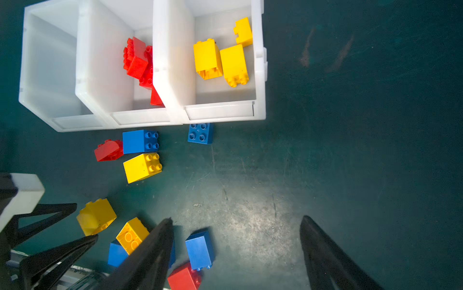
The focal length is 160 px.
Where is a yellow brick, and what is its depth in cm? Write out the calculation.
Location: (143, 165)
Edge pixels: (139, 155), (146, 178)
Apparent size = sqrt((146 - 139)**2 + (178 - 155)**2) = 24 px
Physical size ~ 3.4 cm
Depth = focal length * physical size / apparent size = 160 * 3.4 / 24 = 22.7 cm
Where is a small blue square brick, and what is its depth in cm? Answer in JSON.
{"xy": [140, 140], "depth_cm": 24.9}
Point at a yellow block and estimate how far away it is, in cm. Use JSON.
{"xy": [97, 215], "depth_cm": 26.1}
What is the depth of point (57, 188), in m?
0.315
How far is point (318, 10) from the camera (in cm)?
23.6
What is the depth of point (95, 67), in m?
0.229
